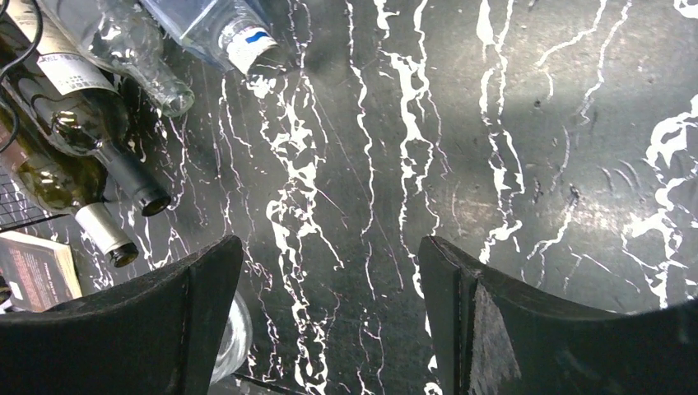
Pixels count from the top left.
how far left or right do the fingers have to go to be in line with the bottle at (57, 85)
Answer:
9.6in to the left
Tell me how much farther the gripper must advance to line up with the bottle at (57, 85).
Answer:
about 7.6in
